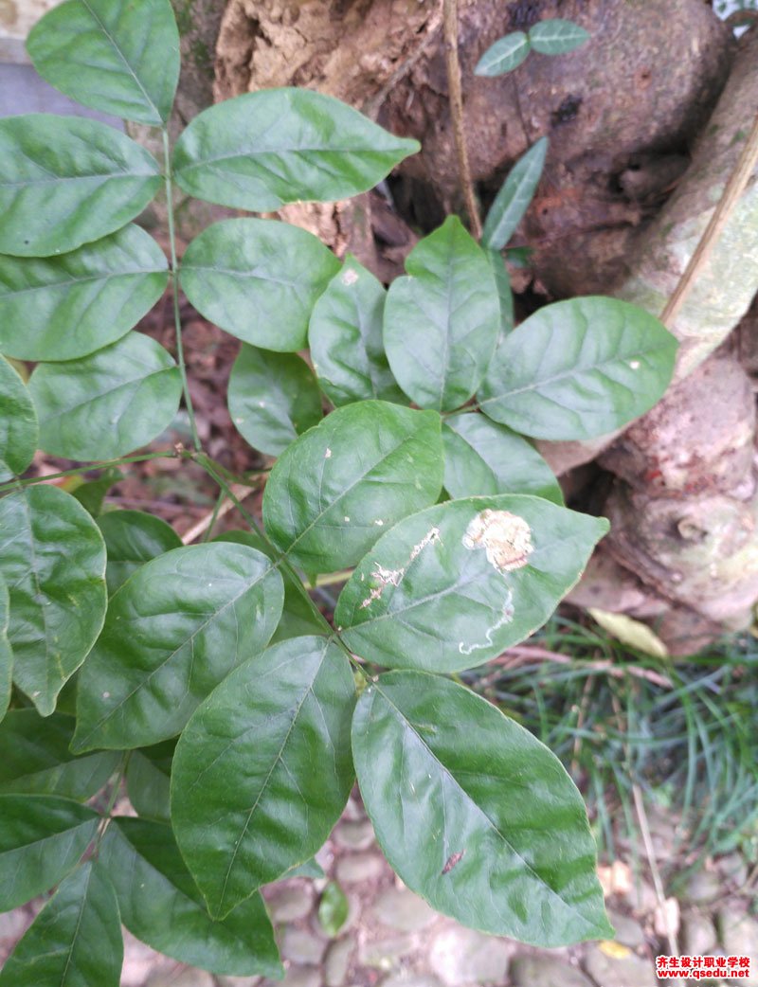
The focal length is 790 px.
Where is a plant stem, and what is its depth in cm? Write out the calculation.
Position in the image: (175, 286)
Edge pixels: (164, 126), (196, 449)
Size in the image = √((196 - 164)² + (449 - 126)²) = 325 px
Physical size ≈ 13.1 cm
Depth = focal length · physical size / size in the image = 790 · 13.1 / 325 = 31.8 cm
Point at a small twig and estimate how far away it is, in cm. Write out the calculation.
Position in the image: (654, 869)
Edge pixels: (634, 781), (681, 981)
Size in the image = √((681 - 634)² + (981 - 781)²) = 205 px
Physical size ≈ 15.9 cm
Depth = focal length · physical size / size in the image = 790 · 15.9 / 205 = 61.3 cm
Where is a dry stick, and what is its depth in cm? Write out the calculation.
Position in the image: (567, 660)
Edge pixels: (488, 662), (673, 684)
Size in the image = √((673 - 488)² + (684 - 662)²) = 186 px
Physical size ≈ 14.9 cm
Depth = focal length · physical size / size in the image = 790 · 14.9 / 186 = 63.3 cm
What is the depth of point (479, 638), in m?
0.263
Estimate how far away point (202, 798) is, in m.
0.256
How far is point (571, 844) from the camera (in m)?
0.247
